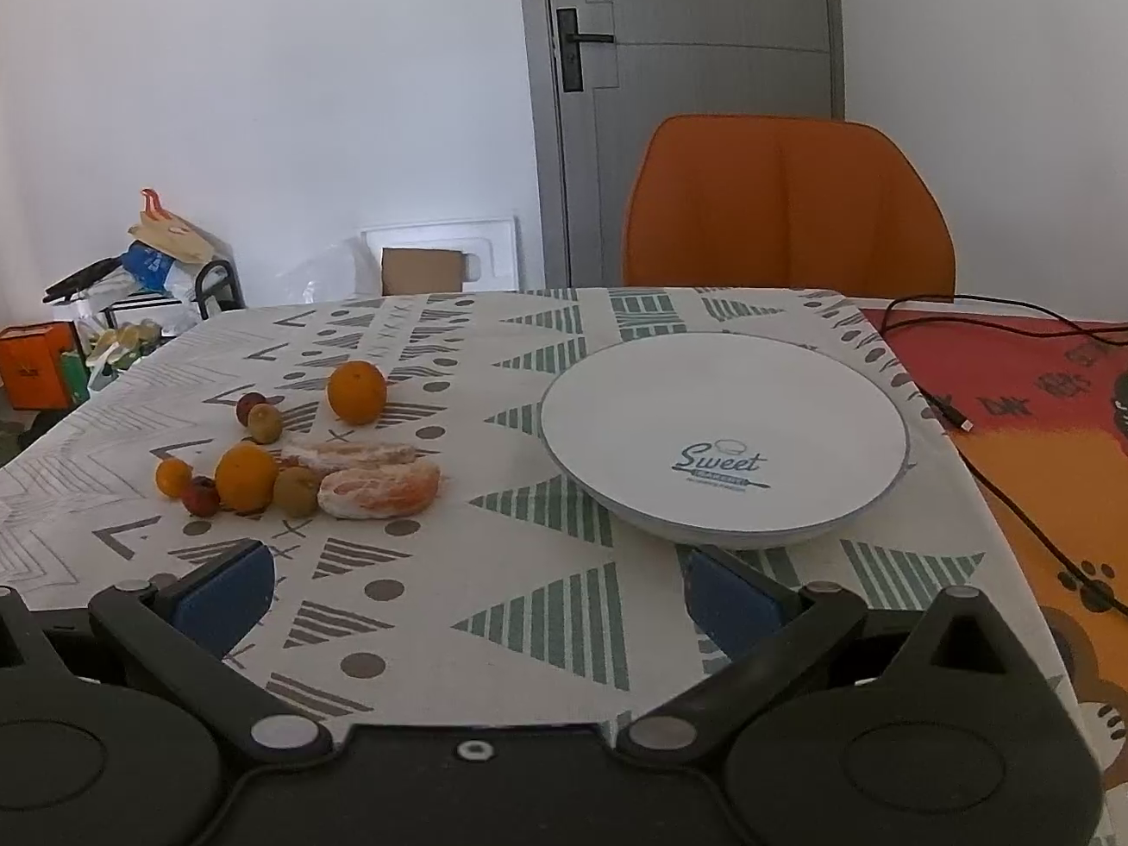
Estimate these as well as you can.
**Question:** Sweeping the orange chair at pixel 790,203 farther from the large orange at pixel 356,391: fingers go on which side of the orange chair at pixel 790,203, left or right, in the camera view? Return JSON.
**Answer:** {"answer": "left"}

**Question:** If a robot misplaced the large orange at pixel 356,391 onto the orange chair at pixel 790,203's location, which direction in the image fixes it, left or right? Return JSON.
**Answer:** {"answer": "left"}

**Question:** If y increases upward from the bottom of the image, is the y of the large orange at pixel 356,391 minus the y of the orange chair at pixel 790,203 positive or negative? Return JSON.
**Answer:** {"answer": "negative"}

